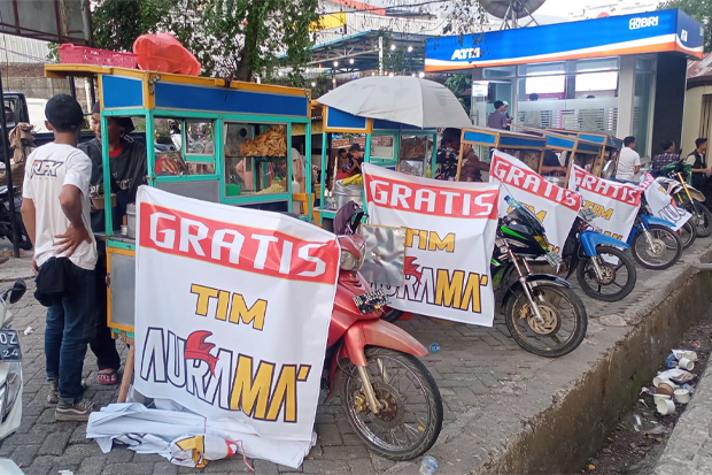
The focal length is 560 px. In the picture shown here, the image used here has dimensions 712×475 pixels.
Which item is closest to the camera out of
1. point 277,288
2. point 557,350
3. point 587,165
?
point 277,288

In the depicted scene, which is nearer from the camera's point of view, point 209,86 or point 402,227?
point 209,86

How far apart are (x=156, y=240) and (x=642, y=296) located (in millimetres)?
5197

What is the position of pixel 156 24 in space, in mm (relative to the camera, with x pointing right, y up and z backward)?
(-2967, 3164, -8383)

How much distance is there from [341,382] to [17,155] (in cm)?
766

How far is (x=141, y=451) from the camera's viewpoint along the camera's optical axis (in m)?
2.94

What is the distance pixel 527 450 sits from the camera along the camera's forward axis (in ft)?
10.8

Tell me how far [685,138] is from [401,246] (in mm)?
13955

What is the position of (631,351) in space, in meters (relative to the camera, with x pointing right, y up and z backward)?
(2.44, -1.01, -4.99)

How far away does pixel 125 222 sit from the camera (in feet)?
11.6

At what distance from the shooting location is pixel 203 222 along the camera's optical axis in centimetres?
290

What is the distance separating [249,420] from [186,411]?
0.48 m

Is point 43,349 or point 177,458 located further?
point 43,349

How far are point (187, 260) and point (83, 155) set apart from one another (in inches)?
34.5

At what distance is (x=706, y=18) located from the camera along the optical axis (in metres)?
21.6

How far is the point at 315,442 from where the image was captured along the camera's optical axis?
3.07m

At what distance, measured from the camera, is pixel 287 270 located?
269 centimetres

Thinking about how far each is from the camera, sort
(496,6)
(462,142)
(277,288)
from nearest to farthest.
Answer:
(277,288) < (462,142) < (496,6)

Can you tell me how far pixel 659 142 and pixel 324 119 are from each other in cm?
1124

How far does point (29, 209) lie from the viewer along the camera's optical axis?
3.23 meters

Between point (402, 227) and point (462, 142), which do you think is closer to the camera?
point (402, 227)

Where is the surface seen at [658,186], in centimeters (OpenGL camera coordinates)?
(423, 71, -788)

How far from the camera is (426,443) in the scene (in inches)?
113
